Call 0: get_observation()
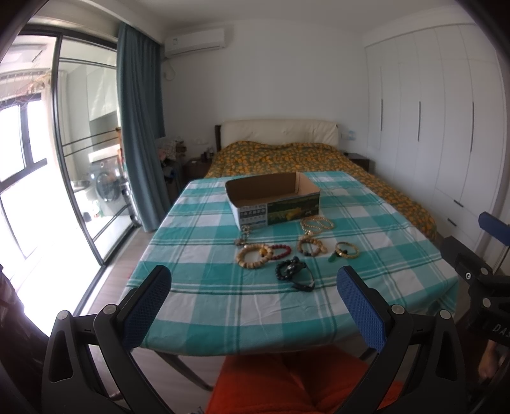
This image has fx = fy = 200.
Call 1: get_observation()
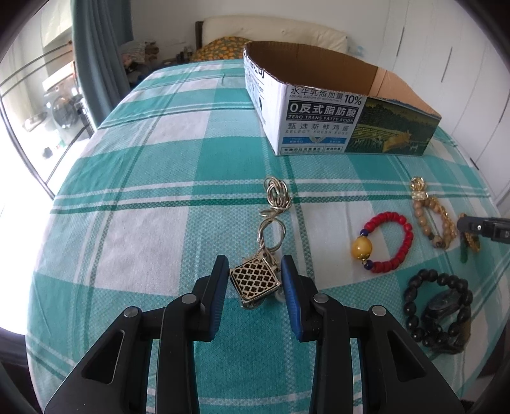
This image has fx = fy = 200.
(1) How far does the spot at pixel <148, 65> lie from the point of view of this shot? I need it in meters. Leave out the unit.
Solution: 1.44
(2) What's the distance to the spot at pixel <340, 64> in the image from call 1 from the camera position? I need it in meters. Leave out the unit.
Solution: 0.27
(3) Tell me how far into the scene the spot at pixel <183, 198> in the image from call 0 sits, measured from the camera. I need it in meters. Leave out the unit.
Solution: 0.83
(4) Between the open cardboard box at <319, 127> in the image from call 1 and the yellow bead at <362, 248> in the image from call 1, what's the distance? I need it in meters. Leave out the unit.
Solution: 0.12
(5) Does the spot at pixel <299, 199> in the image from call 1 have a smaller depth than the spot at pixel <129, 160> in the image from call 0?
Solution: Yes
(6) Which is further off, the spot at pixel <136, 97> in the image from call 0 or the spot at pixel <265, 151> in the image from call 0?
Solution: spot at pixel <265, 151> in the image from call 0
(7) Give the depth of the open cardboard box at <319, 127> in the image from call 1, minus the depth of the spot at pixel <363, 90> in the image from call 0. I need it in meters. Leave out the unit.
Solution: -2.16
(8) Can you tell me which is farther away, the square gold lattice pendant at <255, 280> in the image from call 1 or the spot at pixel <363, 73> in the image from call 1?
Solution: spot at pixel <363, 73> in the image from call 1
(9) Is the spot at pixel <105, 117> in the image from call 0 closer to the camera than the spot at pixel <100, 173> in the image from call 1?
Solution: No
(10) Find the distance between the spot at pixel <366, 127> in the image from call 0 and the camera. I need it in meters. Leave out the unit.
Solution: 2.62
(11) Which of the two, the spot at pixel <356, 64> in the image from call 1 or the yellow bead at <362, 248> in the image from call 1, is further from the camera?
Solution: spot at pixel <356, 64> in the image from call 1
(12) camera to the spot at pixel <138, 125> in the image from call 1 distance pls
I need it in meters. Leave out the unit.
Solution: 0.24
